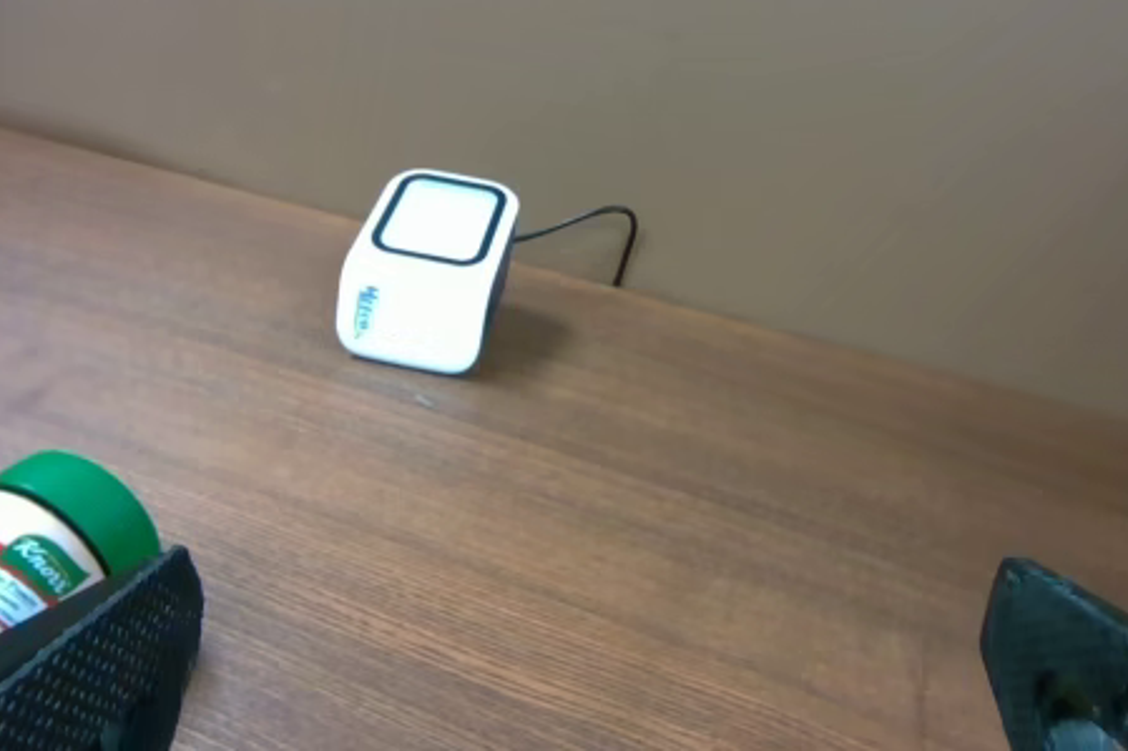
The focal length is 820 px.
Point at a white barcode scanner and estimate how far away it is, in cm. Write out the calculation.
Location: (430, 252)
Opposite edges: (349, 251), (501, 286)
Apparent size = sqrt((501 - 349)^2 + (286 - 251)^2) = 156 px
True size: about 9.4 cm
Distance from the camera = focal length * true size / apparent size = 820 * 9.4 / 156 = 49.4 cm
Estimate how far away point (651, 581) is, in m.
0.368
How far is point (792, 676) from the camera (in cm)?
33.0
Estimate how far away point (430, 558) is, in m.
0.357
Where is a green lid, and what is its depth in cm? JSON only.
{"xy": [66, 483], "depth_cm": 27.3}
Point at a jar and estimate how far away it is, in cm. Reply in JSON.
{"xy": [43, 533], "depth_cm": 25.6}
